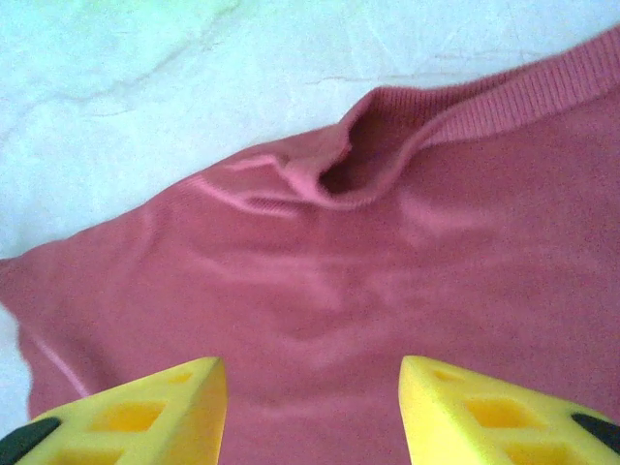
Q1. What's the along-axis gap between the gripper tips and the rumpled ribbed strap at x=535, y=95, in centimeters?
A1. 7.0 cm ahead.

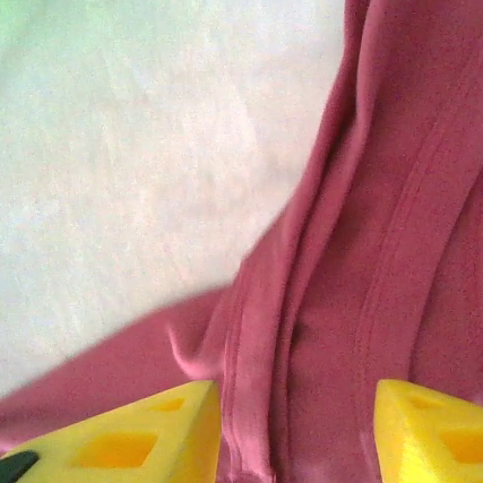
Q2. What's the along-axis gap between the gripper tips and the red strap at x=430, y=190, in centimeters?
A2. 6.9 cm ahead.

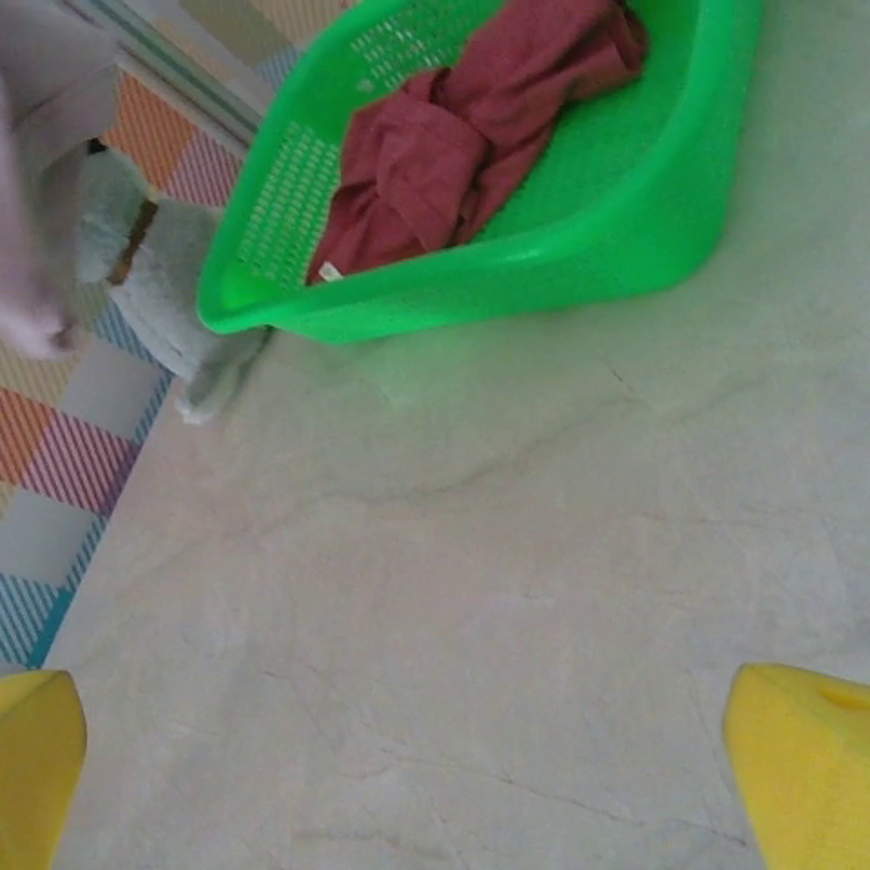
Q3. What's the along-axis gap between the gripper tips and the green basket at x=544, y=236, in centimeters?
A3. 21.9 cm ahead.

